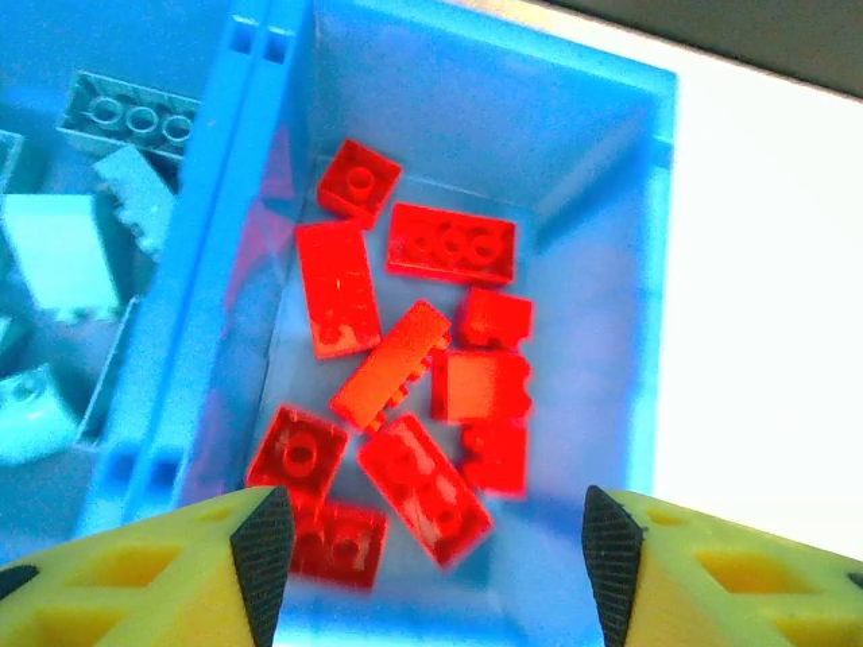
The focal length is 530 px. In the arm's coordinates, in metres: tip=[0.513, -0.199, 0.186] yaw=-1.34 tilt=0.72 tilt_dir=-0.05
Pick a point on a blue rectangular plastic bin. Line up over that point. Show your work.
Blue rectangular plastic bin: at (202, 337)
Going straight down, the gripper lands at: (361, 467)
Gap right in the picture ≈ -0.054 m
Gap up in the picture ≈ 0.040 m
Picture right, in the arm's axes = (cos(yaw), sin(yaw)) = (cos(-1.34), sin(-1.34)) = (0.229, -0.973)
Picture up, in the arm's axes = (-sin(yaw), cos(yaw)) = (0.973, 0.229)
Move = gap right × picture right + gap up × picture up = -0.054 × (0.229, -0.973) + 0.040 × (0.973, 0.229) = (0.027, 0.062) m
Goal = tip + move = (0.513, -0.199) + (0.027, 0.062) = (0.540, -0.137) m
Distance to move = √(0.027² + 0.062²) = 0.068 m
Lined up already (within 0.02 m)? 0.068 ≥ 0.02, so no
